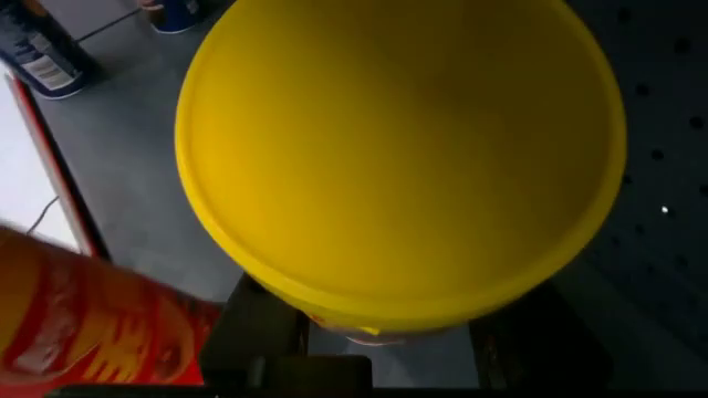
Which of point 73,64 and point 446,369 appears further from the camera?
point 73,64

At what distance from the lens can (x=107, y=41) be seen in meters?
0.449

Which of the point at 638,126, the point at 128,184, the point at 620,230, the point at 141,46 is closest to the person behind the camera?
the point at 638,126

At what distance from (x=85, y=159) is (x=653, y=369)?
49.6 cm

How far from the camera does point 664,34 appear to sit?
0.160 meters

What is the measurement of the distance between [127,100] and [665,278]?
49.2 centimetres

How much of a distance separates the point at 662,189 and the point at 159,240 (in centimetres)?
35.3

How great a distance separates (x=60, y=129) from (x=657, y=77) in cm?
48.8

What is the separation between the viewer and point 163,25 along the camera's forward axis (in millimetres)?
418

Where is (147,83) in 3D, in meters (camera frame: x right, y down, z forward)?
(-0.219, -0.126, 0.409)

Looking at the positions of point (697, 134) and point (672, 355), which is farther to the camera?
point (672, 355)

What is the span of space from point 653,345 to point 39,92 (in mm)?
585

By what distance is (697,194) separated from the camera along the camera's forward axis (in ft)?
0.610

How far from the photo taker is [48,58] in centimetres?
35.9

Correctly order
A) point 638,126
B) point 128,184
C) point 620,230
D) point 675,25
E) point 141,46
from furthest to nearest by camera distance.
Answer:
point 141,46 > point 128,184 > point 620,230 > point 638,126 > point 675,25

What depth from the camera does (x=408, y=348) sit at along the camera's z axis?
256 millimetres

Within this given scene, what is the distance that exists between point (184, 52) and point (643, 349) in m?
0.507

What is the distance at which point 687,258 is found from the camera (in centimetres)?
21.1

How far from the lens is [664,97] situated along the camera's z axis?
173mm

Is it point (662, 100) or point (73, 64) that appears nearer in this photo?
point (662, 100)

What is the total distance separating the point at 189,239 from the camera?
313 millimetres

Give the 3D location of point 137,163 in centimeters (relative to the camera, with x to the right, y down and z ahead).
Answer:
(-20.1, -3.3, 35.7)

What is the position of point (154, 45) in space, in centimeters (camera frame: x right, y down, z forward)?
(-22.7, -17.9, 43.8)
